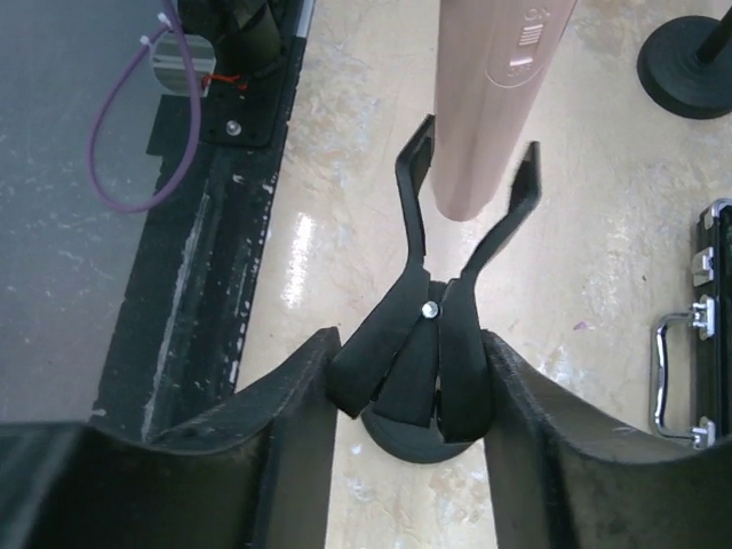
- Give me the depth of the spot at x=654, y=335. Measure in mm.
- Somewhere near 390 millimeters.
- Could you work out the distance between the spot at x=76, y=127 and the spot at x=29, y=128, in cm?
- My estimate is 4.6 centimeters.
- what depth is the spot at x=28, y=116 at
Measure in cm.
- Maybe 51.6 centimeters.
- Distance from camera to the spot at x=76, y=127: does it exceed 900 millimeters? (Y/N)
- N.
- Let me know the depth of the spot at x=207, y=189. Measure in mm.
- Approximately 474 millimeters.
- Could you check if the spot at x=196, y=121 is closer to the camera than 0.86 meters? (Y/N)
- Y.
